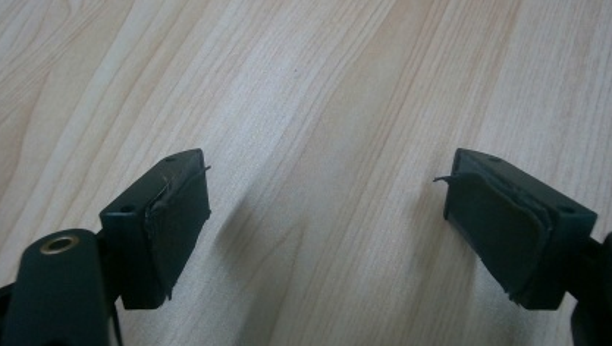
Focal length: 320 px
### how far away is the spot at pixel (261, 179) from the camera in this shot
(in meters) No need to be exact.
0.11

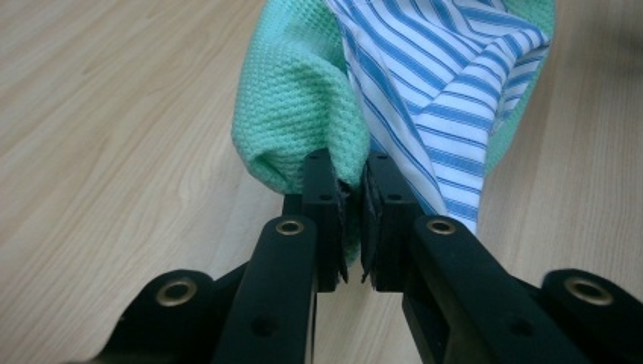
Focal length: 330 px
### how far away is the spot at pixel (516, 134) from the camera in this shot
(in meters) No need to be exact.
0.23

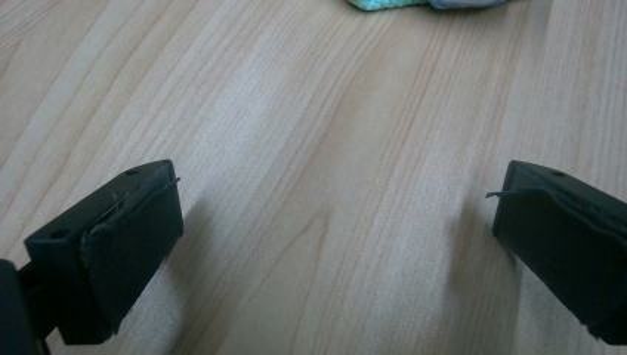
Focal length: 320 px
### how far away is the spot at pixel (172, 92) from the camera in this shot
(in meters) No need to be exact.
0.11

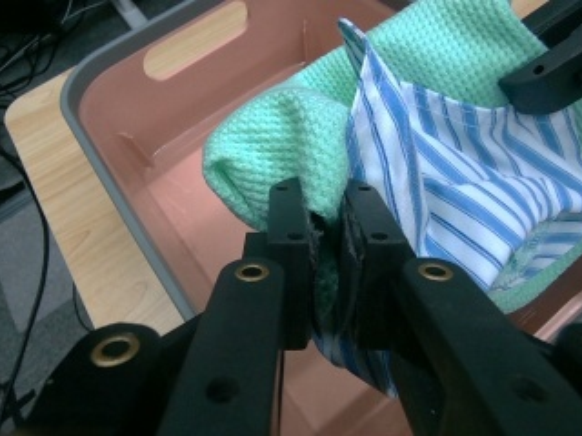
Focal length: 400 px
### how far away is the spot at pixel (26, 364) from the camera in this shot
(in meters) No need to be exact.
1.00

